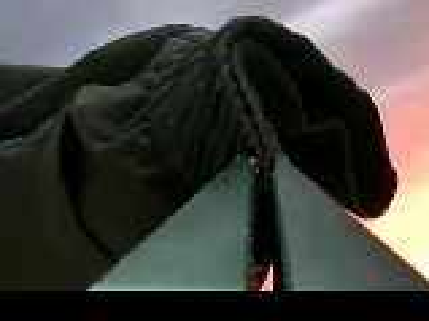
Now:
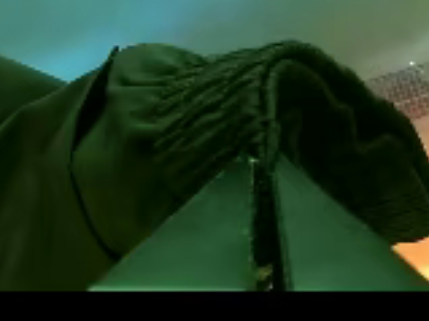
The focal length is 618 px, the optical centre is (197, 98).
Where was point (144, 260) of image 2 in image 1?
on the gripper
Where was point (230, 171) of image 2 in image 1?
on the gripper
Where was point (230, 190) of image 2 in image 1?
on the gripper
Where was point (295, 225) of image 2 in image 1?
on the gripper
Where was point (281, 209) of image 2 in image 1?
on the gripper
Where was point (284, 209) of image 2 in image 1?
on the gripper
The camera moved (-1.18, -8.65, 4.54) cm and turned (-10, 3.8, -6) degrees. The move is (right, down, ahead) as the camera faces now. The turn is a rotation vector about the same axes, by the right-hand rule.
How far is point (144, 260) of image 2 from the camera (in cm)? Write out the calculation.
In image 1: it moves with the camera, so can't triangulate
Depth by eye ≈ 10.6 cm
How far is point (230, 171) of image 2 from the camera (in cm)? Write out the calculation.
In image 1: it moves with the camera, so can't triangulate
Depth by eye ≈ 15.2 cm
